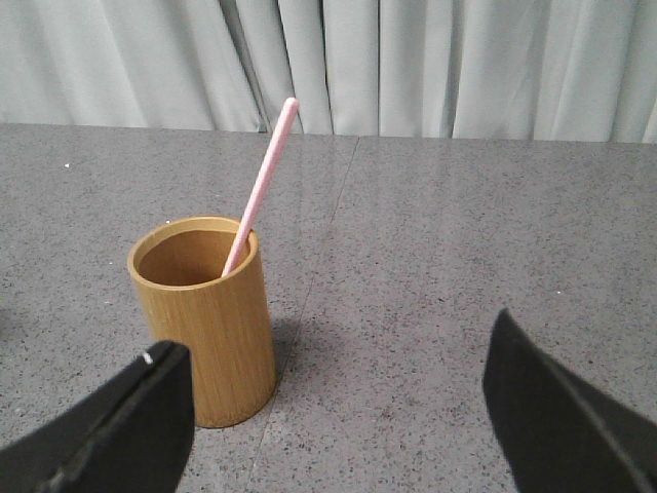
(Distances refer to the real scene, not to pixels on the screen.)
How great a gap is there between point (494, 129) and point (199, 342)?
0.575 meters

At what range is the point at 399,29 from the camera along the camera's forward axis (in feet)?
2.214

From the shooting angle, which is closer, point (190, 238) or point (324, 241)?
point (190, 238)

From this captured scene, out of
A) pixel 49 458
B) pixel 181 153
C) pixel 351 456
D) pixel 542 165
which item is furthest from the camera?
pixel 181 153

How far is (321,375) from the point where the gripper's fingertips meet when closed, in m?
0.295

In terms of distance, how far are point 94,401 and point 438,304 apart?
1.318ft

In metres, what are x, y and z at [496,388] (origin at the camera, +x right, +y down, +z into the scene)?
(0.036, 0.032, 0.107)

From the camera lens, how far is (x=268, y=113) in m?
0.785

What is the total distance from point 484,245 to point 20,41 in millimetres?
759

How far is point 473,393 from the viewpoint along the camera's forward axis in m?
0.380

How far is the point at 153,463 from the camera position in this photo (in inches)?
3.72

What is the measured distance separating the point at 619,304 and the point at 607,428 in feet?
1.431

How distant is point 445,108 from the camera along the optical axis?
73.2cm

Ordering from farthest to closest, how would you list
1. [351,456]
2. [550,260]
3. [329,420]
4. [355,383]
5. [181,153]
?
[181,153] > [550,260] > [355,383] > [329,420] > [351,456]

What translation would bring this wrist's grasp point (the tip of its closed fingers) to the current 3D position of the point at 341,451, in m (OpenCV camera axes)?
(0.008, 0.116, 0.230)

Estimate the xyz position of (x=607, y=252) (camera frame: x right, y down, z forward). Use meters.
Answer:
(0.283, 0.017, 0.512)

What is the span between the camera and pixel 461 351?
1.356 feet

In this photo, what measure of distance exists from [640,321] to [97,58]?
31.44 inches

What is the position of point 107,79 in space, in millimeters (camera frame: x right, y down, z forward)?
(-346, -246, 809)

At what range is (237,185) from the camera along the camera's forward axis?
2.184 feet

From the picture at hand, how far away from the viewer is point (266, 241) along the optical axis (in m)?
0.555

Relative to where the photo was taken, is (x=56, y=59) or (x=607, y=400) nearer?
(x=607, y=400)

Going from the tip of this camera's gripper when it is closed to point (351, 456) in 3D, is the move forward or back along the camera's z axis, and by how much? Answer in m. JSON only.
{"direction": "forward", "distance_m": 0.227}

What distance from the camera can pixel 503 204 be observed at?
59.4 centimetres

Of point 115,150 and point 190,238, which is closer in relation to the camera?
point 190,238

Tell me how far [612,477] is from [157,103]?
2.762ft

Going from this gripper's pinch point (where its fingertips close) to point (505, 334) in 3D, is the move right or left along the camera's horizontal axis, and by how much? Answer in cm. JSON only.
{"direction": "right", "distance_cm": 3.7}
